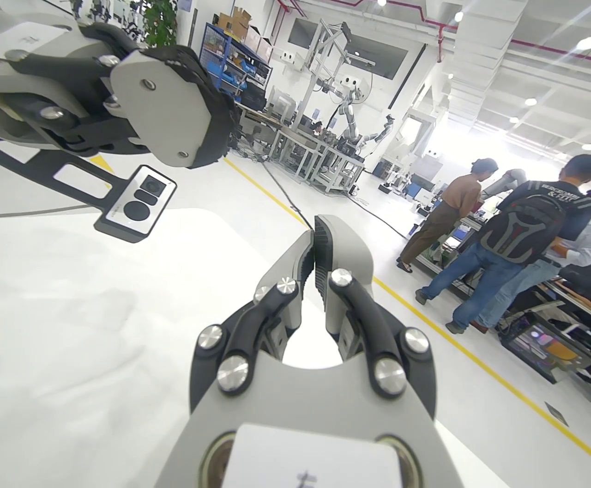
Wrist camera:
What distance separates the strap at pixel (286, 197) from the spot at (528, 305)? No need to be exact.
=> 10 feet.
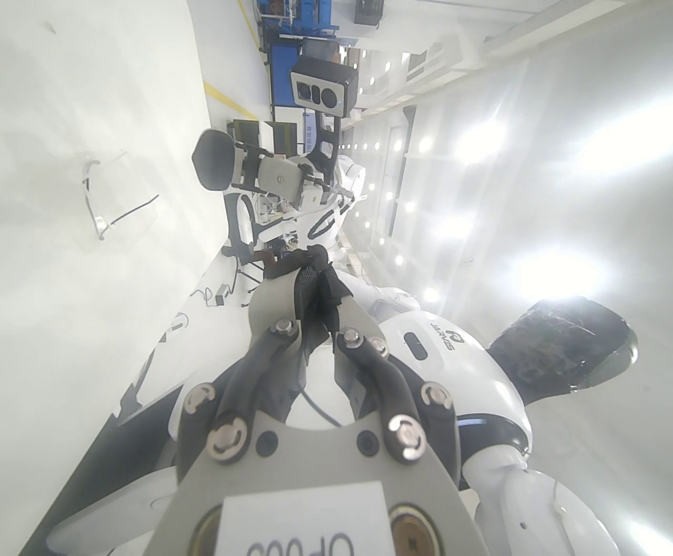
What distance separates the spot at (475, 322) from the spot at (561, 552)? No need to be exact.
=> 16 feet.
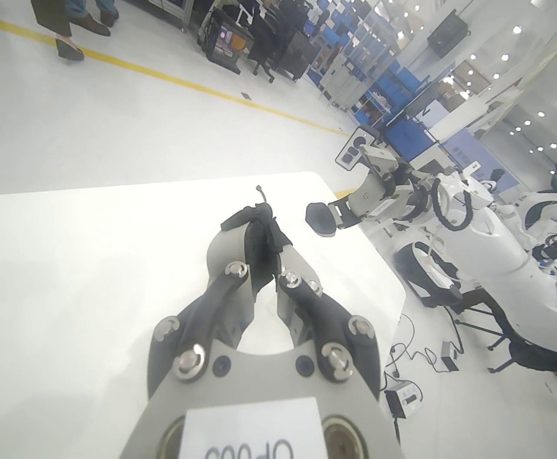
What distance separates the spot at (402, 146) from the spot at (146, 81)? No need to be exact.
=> 18 feet.
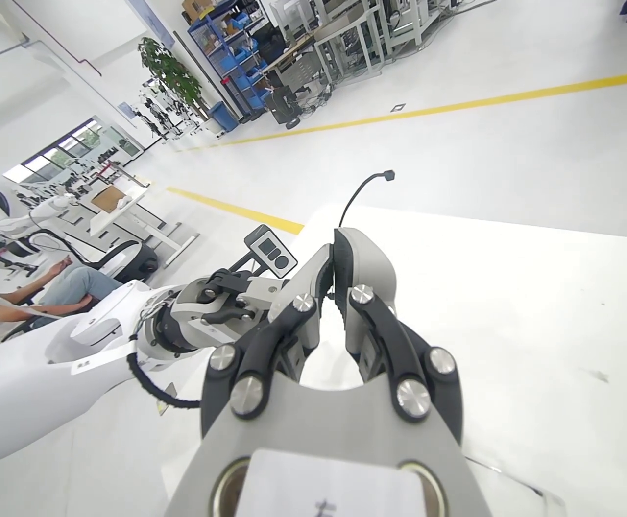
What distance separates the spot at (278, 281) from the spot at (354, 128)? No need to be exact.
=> 9 feet.
